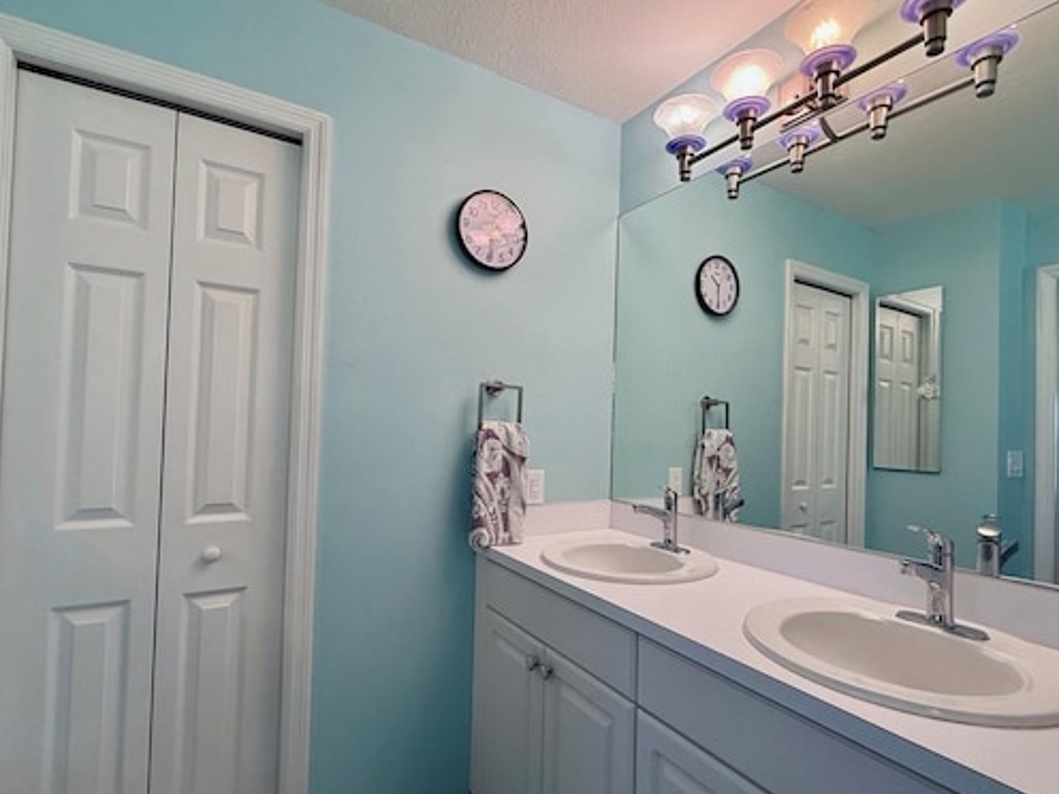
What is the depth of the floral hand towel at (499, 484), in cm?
157.5
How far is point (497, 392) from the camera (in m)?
1.655
